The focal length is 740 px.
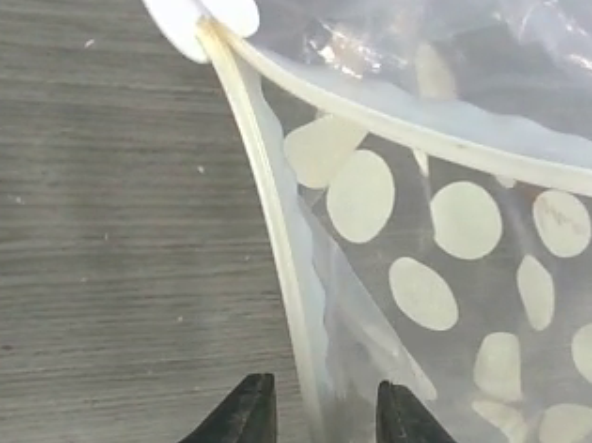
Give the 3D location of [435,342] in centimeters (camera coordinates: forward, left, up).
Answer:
(29.6, -5.7, -5.0)

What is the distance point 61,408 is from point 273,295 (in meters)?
0.084

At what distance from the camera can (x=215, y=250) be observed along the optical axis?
26.5 cm

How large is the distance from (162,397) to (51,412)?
0.037 m

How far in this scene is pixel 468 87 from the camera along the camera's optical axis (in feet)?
0.989

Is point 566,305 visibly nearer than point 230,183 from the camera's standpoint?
No

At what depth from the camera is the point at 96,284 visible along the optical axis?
0.817ft

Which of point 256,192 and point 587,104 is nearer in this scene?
point 256,192

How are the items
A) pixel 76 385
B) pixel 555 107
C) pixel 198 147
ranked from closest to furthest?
pixel 76 385
pixel 198 147
pixel 555 107

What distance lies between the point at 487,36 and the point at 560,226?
0.288ft

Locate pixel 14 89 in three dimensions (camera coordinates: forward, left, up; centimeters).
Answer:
(24.3, 8.9, 4.1)

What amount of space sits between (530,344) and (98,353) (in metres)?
0.184

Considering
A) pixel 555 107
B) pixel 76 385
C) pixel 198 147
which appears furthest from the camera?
pixel 555 107

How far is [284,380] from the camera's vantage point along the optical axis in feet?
0.898

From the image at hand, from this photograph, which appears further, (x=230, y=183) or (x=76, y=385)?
(x=230, y=183)

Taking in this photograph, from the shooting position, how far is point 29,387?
0.238 metres

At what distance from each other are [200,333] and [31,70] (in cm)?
10.2

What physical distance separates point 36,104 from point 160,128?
0.132ft

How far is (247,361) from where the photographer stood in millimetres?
268

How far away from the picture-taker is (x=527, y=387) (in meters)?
0.314

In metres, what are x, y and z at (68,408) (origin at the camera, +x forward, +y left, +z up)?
(0.243, 0.076, -0.062)

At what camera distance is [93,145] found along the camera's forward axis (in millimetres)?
252

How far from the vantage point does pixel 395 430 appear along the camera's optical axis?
0.359 feet
